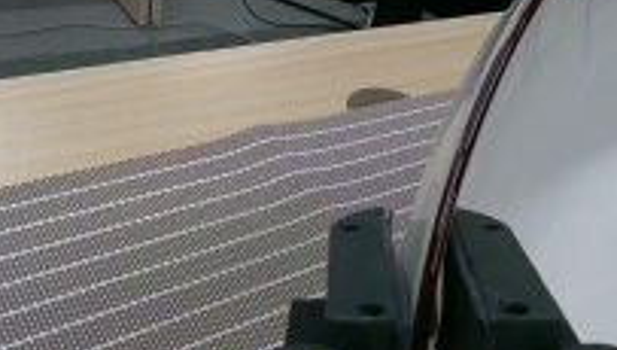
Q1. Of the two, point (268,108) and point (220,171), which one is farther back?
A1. point (268,108)

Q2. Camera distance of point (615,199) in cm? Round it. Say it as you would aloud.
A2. sixteen centimetres

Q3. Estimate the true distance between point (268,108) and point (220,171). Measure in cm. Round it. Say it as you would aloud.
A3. six centimetres

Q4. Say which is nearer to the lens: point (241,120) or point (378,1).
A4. point (241,120)

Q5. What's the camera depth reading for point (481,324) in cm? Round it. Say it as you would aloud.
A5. seven centimetres

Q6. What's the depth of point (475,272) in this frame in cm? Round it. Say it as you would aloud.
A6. eight centimetres

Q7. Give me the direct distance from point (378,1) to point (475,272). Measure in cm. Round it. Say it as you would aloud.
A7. one hundred forty-three centimetres

